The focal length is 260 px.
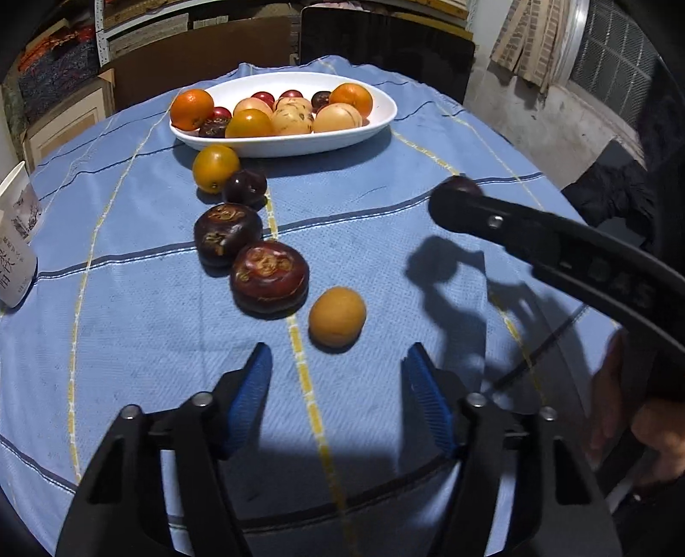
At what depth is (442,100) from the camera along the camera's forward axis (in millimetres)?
352

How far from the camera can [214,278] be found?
5.69 inches

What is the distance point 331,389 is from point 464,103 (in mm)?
1868

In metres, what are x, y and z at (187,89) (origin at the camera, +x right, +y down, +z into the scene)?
(-0.297, -0.379, 0.348)

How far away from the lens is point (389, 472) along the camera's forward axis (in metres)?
0.099

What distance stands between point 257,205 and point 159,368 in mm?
129

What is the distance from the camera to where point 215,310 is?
13.4 centimetres

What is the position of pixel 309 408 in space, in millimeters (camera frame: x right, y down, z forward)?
(-14, 59, 114)

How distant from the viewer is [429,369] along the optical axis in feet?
0.303

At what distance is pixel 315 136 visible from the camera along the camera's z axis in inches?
7.00

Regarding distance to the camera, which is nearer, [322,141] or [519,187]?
[322,141]

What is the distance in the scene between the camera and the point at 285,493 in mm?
89

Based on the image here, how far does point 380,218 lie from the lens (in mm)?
184

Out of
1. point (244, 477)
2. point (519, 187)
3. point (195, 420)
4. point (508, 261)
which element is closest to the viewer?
point (195, 420)

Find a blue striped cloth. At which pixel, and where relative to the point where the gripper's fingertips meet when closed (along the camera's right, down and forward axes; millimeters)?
[128, 342], offset (-123, 1, -15)

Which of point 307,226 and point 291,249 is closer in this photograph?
point 291,249

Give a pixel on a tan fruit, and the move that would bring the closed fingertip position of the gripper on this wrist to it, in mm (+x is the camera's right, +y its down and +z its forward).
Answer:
(338, 316), offset (0, -19, -13)

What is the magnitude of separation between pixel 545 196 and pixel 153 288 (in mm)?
403

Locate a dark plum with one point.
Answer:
(245,186)

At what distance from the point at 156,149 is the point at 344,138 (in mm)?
225

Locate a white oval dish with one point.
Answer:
(377, 122)
